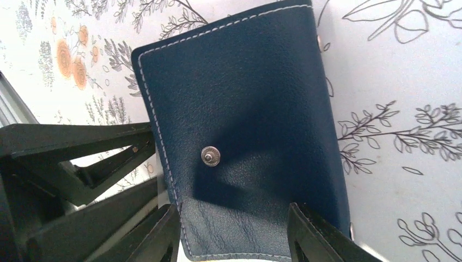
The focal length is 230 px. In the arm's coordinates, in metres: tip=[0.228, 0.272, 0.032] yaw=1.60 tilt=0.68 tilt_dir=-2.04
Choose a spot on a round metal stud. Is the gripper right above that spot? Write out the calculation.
Round metal stud: at (211, 155)
Going straight down, the gripper lands at: (244, 211)
Gap right in the image: about -0.013 m
Gap up in the image: about 0.023 m
Image right, in the arm's axes = (cos(yaw), sin(yaw)) = (cos(1.60), sin(1.60)) = (-0.029, 1.000)
Image up, in the arm's axes = (-sin(yaw), cos(yaw)) = (-1.000, -0.029)
Move = gap right * image right + gap up * image up = -0.013 * (-0.029, 1.000) + 0.023 * (-1.000, -0.029) = (-0.023, -0.014) m
Target = tip + move = (0.228, 0.272) + (-0.023, -0.014) = (0.205, 0.258) m
Length of the move = sqrt((-0.023)^2 + (-0.014)^2) = 0.027 m
Lined up (within 0.02 m)? 0.027 >= 0.02, so no
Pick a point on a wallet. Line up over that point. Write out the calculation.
Wallet: at (231, 77)
Going straight down, the gripper lands at: (244, 211)
Gap right in the image: about -0.002 m
Gap up in the image: about 0.055 m
Image right, in the arm's axes = (cos(yaw), sin(yaw)) = (cos(1.60), sin(1.60)) = (-0.029, 1.000)
Image up, in the arm's axes = (-sin(yaw), cos(yaw)) = (-1.000, -0.029)
Move = gap right * image right + gap up * image up = -0.002 * (-0.029, 1.000) + 0.055 * (-1.000, -0.029) = (-0.055, -0.004) m
Target = tip + move = (0.228, 0.272) + (-0.055, -0.004) = (0.173, 0.268) m
Length of the move = sqrt((-0.055)^2 + (-0.004)^2) = 0.055 m
Lined up before moving (within 0.02 m)? 0.055 >= 0.02, so no
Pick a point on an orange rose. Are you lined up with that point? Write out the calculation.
Orange rose: at (63, 53)
Going straight down, the gripper lands at: (244, 211)
Gap right in the image: about -0.246 m
Gap up in the image: about 0.099 m
Image right, in the arm's axes = (cos(yaw), sin(yaw)) = (cos(1.60), sin(1.60)) = (-0.029, 1.000)
Image up, in the arm's axes = (-sin(yaw), cos(yaw)) = (-1.000, -0.029)
Move = gap right * image right + gap up * image up = -0.246 * (-0.029, 1.000) + 0.099 * (-1.000, -0.029) = (-0.092, -0.249) m
Target = tip + move = (0.228, 0.272) + (-0.092, -0.249) = (0.136, 0.023) m
Length of the move = sqrt((-0.092)^2 + (-0.249)^2) = 0.265 m
Lined up (within 0.02 m)? 0.265 >= 0.02, so no
